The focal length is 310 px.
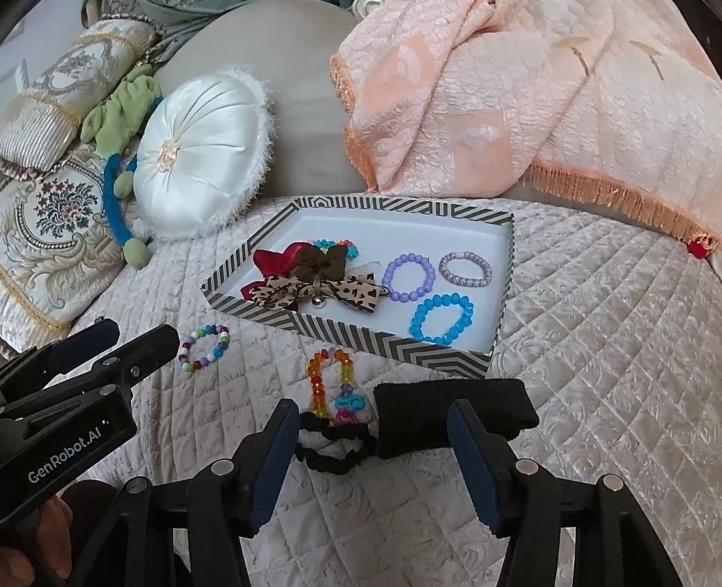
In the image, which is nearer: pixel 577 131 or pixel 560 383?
pixel 560 383

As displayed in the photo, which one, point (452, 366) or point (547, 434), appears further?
point (452, 366)

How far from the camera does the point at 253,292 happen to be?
11.57 inches

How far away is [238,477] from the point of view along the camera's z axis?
0.223ft

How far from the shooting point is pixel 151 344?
0.404 ft

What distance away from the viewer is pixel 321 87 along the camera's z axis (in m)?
0.50

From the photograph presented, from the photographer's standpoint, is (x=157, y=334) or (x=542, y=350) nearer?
(x=157, y=334)

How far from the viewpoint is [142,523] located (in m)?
0.04

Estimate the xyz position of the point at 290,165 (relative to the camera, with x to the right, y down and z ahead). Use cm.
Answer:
(-14.9, -27.6, 61.2)

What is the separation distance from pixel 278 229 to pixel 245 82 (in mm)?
357

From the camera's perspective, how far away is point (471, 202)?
470 millimetres

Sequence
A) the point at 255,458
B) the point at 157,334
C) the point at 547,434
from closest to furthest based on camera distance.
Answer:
the point at 255,458
the point at 157,334
the point at 547,434

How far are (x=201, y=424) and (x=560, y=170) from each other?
1.851 ft

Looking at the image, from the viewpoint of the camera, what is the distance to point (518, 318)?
0.28m

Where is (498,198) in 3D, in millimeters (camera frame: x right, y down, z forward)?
(228, -165, 472)

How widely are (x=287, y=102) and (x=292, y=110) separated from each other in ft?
0.07

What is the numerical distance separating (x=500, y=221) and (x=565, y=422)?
26.0cm

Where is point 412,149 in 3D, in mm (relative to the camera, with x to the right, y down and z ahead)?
(84, -246, 481)

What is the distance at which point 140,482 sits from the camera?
57mm

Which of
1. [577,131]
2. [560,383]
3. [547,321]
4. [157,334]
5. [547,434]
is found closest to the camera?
[157,334]

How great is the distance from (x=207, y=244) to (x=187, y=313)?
19.4cm

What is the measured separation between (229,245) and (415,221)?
31.1 centimetres

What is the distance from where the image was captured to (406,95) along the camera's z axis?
414 millimetres
